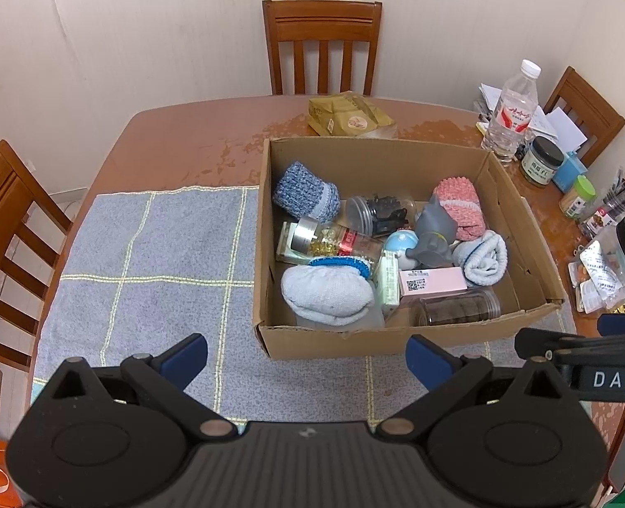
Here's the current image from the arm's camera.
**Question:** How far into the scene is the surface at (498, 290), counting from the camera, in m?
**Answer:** around 0.33m

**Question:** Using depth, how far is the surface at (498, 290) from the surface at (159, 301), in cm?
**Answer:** around 41cm

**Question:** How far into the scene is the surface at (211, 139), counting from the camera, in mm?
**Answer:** around 490mm

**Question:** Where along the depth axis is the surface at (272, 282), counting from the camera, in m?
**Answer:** around 0.30m

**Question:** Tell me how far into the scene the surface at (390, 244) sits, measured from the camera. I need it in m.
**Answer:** around 0.33m

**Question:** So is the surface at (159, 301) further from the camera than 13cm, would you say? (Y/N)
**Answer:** Y

